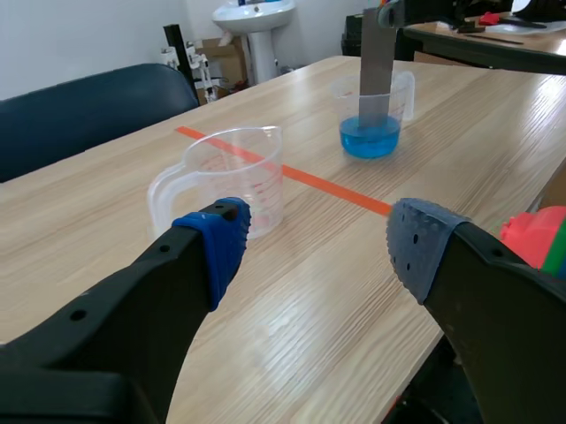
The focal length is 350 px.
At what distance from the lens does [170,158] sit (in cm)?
52.7

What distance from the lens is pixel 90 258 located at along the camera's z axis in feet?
1.15

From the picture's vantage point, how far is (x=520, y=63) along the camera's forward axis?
0.75 metres

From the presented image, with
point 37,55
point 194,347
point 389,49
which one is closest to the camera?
point 194,347

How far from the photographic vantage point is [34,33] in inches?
61.13

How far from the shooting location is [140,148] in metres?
0.57

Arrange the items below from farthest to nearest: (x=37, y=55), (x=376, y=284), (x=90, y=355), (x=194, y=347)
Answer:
1. (x=37, y=55)
2. (x=376, y=284)
3. (x=194, y=347)
4. (x=90, y=355)

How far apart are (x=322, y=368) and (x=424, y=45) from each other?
1138mm

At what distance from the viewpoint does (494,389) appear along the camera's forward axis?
8.8 cm

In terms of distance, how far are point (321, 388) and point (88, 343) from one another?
0.613 ft

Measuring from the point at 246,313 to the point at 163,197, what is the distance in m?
0.12

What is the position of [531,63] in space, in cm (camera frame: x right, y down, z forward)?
(51.5, -32.5, 72.0)

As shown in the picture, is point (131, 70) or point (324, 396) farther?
point (131, 70)

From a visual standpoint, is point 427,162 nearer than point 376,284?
No

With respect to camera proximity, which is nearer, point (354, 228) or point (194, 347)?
point (194, 347)

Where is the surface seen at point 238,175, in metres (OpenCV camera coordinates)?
(-0.039, -0.035, 0.286)

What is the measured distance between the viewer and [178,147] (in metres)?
0.56

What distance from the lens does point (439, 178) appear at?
0.40 metres

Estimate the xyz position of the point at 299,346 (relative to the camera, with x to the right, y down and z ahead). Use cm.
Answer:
(0.9, 9.1, 24.5)

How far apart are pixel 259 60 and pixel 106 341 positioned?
8.961 feet

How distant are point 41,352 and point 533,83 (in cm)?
78.5

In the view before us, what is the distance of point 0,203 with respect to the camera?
46.8 cm

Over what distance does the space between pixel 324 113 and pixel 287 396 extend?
49.1 centimetres
